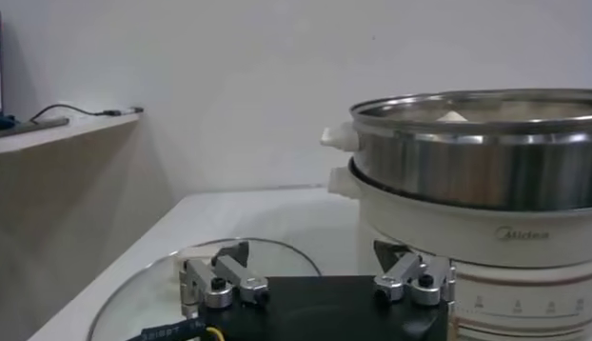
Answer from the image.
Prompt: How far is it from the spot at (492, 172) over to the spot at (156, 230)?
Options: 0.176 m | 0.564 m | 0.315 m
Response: 0.564 m

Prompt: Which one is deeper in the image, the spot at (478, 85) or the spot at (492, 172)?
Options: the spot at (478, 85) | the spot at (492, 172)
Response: the spot at (478, 85)

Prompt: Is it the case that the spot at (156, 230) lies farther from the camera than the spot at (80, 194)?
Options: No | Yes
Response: No

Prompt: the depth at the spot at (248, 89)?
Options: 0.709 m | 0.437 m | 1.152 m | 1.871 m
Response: 0.709 m

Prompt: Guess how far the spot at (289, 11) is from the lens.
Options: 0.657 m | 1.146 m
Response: 0.657 m

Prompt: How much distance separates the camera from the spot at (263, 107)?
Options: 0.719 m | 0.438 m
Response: 0.719 m

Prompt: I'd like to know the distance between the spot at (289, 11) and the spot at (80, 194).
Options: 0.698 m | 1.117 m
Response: 0.698 m

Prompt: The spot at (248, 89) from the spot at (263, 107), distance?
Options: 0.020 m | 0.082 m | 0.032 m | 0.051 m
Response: 0.051 m

